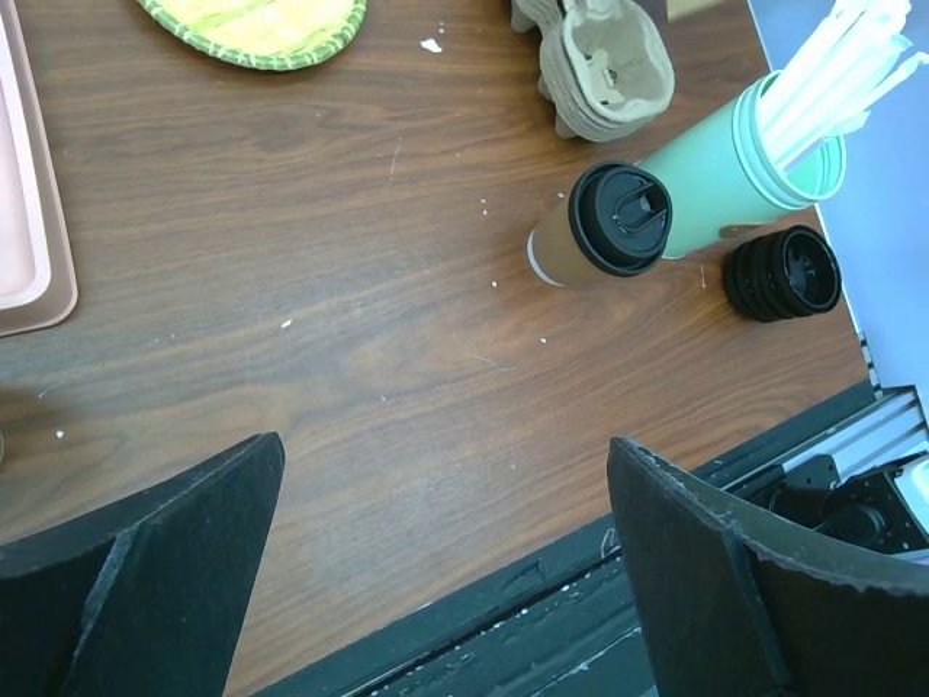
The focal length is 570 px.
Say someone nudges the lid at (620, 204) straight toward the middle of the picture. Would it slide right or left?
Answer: left
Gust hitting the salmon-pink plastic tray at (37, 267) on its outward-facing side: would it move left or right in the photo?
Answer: right
